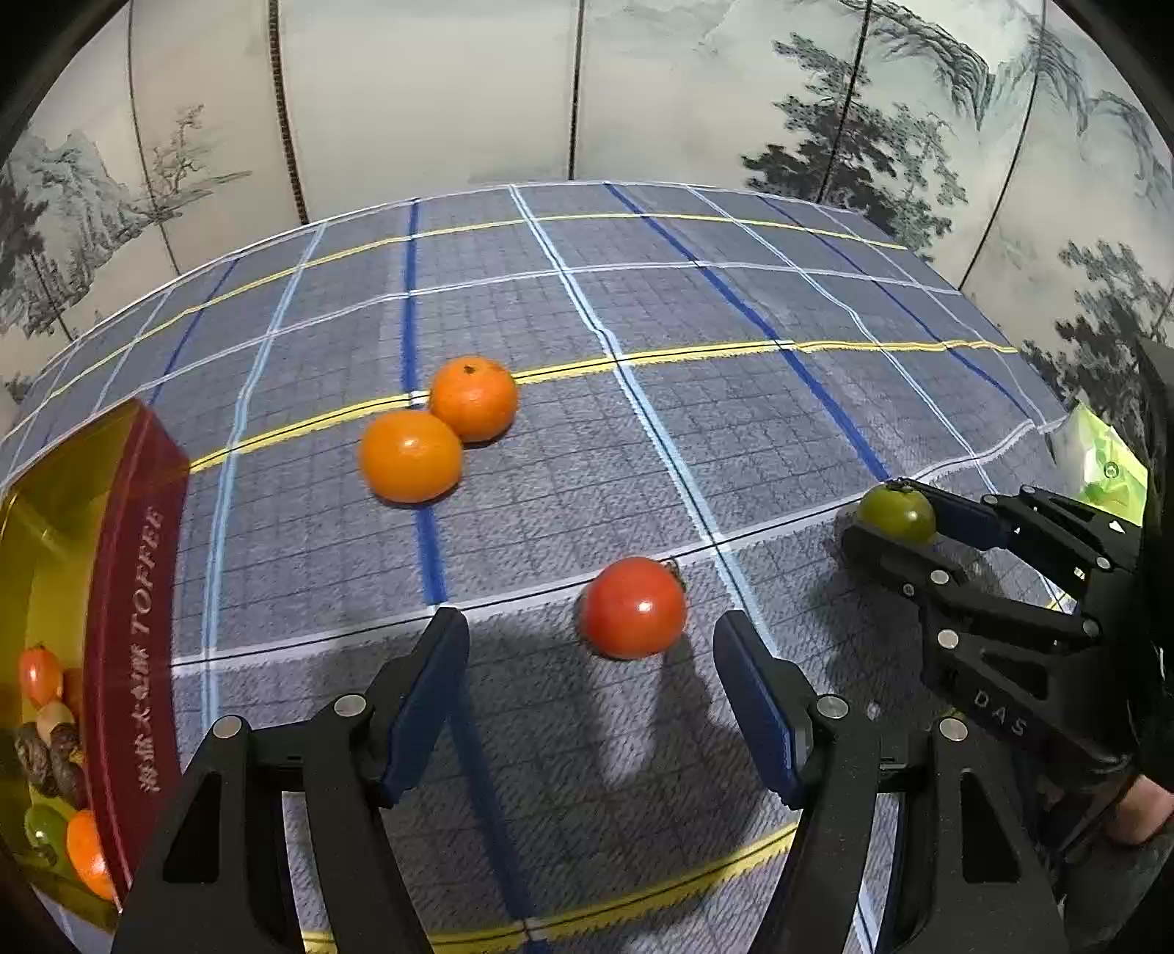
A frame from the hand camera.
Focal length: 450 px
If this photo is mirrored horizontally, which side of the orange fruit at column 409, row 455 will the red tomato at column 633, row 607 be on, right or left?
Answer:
left
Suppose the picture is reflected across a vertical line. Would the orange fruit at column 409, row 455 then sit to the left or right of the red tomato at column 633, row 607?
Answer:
right
